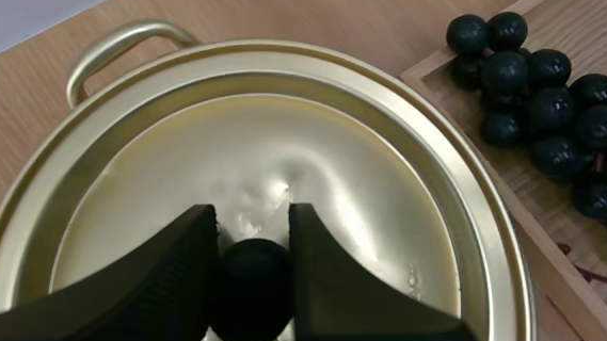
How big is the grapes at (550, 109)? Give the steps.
Physical span ≈ 2.1 cm
Opposite edges: (546, 87), (554, 131)
Span in the image = √((554 − 546)² + (131 − 87)²) = 45 px
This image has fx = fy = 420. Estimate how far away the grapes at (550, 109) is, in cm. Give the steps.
Distance from the camera = focal length × physical span / span in the image = 420 × 2.1 / 45 = 19.6 cm
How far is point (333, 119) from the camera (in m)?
0.156
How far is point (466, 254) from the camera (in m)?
0.142
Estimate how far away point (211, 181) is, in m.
0.148
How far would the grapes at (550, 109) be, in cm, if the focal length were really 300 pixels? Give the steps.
Distance from the camera = focal length × physical span / span in the image = 300 × 2.1 / 45 = 14.0 cm
